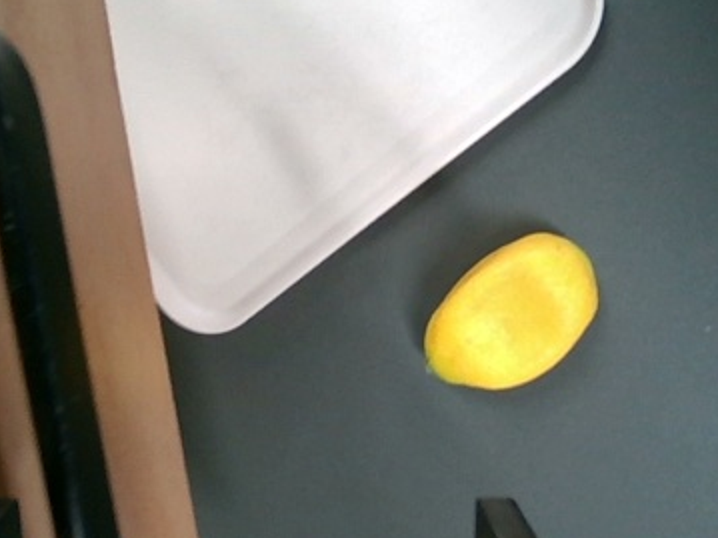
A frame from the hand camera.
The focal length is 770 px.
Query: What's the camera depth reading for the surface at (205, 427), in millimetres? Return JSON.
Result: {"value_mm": 430}
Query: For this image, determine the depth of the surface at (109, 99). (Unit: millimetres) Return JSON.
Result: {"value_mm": 225}
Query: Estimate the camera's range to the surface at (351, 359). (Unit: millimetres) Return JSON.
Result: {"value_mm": 403}
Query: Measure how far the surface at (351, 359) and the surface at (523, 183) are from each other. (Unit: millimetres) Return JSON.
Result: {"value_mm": 124}
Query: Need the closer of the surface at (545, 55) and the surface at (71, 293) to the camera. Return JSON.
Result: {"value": "surface at (71, 293)"}
